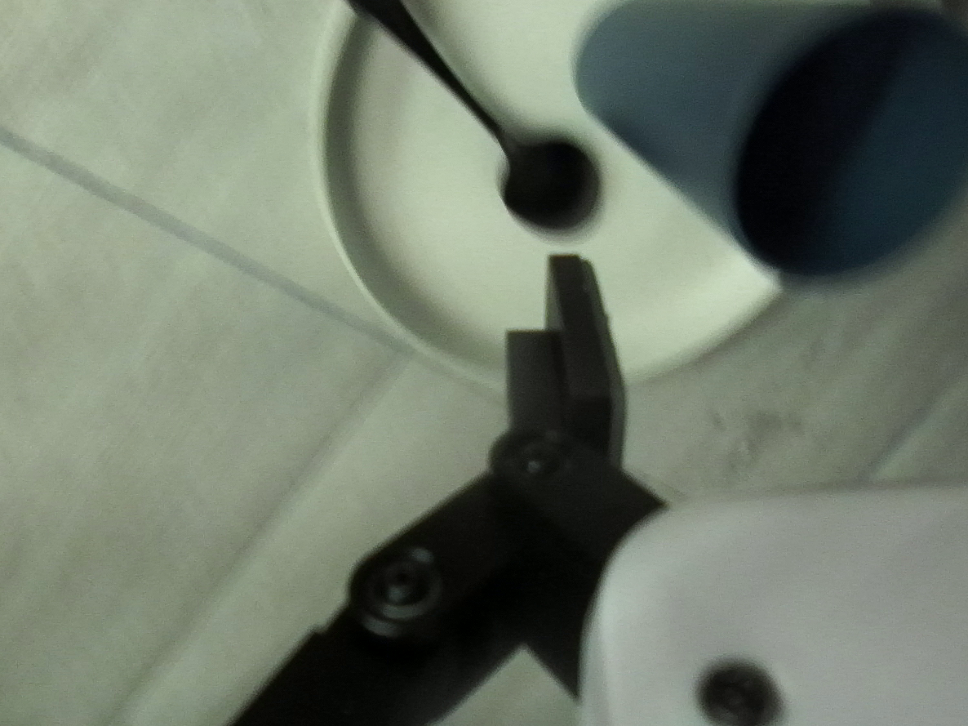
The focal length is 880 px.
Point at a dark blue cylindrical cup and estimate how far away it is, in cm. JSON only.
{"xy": [803, 109], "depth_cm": 33.0}
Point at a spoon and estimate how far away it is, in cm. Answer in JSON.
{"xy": [553, 175], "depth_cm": 37.4}
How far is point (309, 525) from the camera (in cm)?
43.3
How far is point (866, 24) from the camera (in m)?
0.262
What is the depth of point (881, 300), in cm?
48.3
